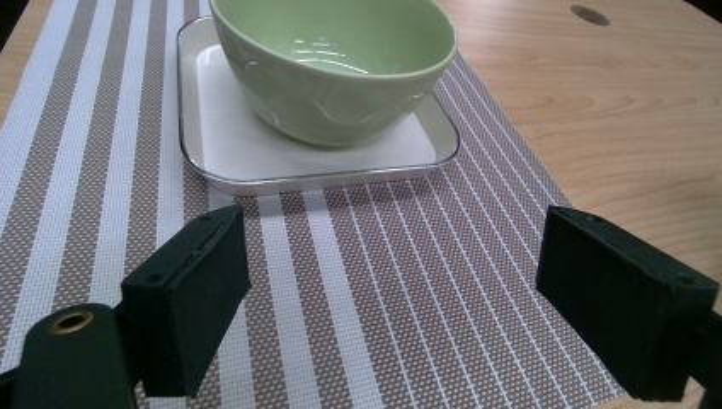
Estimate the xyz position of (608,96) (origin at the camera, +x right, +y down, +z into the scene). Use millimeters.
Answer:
(220, -97, 326)

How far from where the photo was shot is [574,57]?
36.2cm

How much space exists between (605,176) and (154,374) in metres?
0.283

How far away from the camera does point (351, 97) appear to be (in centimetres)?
15.8

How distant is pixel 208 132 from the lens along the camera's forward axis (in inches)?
8.00

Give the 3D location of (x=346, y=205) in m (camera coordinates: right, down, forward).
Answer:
(-0.008, 0.000, 0.193)

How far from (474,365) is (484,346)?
0.010m

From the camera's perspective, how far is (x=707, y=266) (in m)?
0.219

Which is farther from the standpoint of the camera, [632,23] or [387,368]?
[632,23]

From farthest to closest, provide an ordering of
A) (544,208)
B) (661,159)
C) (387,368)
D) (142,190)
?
(661,159)
(544,208)
(142,190)
(387,368)

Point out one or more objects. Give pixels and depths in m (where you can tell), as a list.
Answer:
- white square plate [247, 157]: 0.199 m
- green bowl [332, 65]

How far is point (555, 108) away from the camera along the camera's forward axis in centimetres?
29.5

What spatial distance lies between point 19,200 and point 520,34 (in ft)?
1.342

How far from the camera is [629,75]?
36.1 cm

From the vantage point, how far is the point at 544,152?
0.256 m

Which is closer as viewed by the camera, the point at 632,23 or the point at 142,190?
the point at 142,190

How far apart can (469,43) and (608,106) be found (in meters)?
0.132

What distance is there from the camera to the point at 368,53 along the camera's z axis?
0.774ft
